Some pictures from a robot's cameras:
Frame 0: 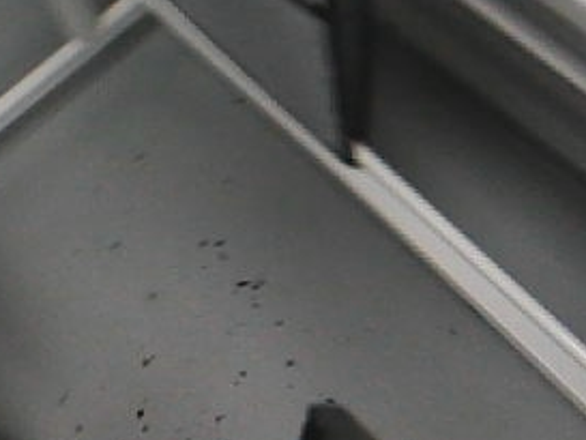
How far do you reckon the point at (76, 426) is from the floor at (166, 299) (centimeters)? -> 16.7
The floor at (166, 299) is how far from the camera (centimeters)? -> 114.7
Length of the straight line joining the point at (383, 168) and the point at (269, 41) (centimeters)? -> 11.8
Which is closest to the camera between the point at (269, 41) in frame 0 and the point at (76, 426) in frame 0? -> point at (269, 41) in frame 0
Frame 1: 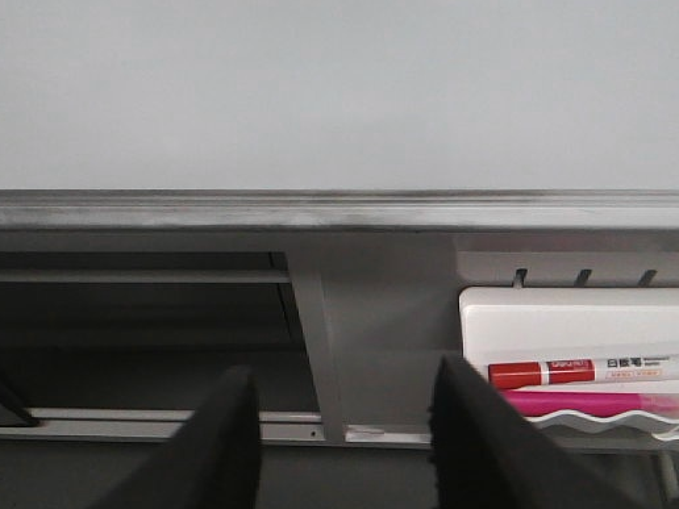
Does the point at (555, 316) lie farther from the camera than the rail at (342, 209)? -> yes
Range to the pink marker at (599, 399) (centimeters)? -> 39.6
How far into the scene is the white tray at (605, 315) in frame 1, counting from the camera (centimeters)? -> 43.2
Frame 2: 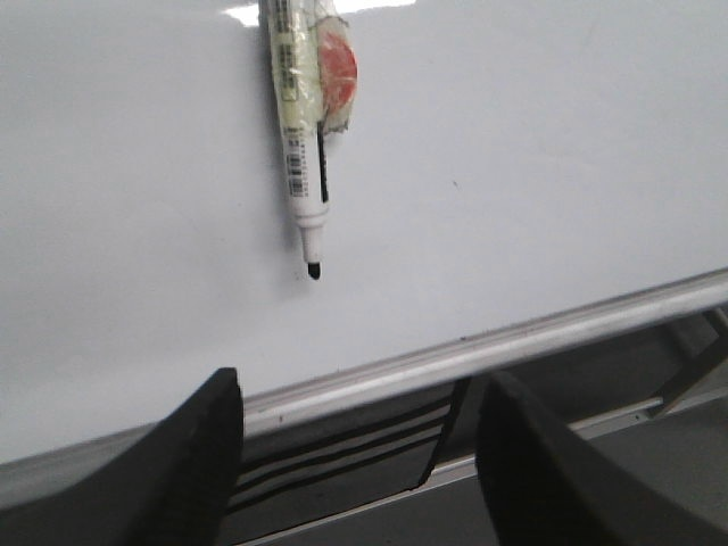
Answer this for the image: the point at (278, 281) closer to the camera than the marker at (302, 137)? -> no
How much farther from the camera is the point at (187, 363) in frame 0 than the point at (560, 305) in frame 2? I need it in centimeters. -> 84.4
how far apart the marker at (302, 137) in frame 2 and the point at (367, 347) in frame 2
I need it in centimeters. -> 10.5
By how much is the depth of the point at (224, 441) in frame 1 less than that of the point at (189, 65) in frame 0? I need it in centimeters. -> 115.5
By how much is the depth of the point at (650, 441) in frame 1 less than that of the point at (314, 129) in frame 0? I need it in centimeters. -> 30.1
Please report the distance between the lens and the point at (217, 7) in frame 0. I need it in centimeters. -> 68.4
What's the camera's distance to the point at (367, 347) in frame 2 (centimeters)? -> 25.1
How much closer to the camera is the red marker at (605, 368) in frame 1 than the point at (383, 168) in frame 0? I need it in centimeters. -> 29.9
